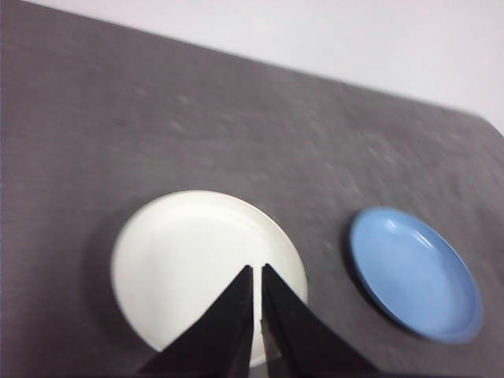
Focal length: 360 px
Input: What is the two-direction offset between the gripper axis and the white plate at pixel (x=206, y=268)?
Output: The sideways and vertical offset from the gripper's axis to the white plate at pixel (x=206, y=268) is 6 centimetres to the left and 15 centimetres down.
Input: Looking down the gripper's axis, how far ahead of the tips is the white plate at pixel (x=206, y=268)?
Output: The remaining forward travel before the fingers are even with the white plate at pixel (x=206, y=268) is 23 centimetres.
